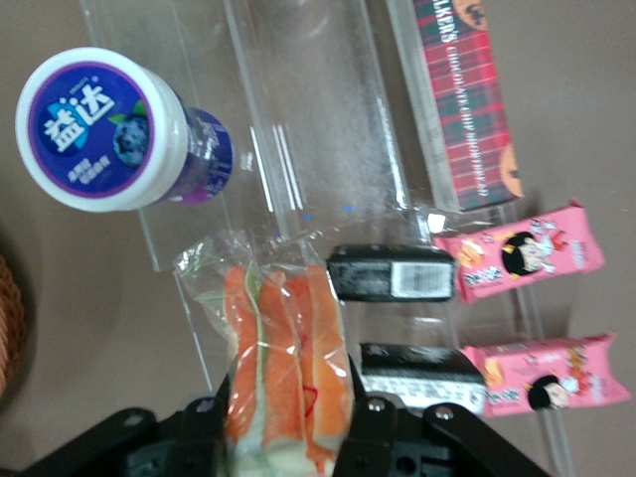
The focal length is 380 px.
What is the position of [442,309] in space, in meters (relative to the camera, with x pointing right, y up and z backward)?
(0.112, -0.066, -0.356)

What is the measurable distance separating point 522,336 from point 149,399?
36.9cm

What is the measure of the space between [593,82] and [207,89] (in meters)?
0.34

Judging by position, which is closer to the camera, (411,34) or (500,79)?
(411,34)

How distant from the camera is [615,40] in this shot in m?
0.33

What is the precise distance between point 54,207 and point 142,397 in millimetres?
207

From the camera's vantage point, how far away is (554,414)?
0.36 metres

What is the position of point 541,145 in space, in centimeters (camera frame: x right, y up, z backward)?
(19.6, 8.4, -34.0)

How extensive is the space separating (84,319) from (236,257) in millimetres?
309

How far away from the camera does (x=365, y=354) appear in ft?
0.79

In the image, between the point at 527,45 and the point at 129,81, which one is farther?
the point at 527,45

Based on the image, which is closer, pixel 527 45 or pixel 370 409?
pixel 370 409

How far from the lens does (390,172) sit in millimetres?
342

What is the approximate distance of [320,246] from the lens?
0.35m

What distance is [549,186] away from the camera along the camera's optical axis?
0.34 metres

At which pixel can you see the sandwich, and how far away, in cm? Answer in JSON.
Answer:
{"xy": [284, 374], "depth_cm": 11.9}

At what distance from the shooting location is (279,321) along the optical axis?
0.13m

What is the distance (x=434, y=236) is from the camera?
0.34 m
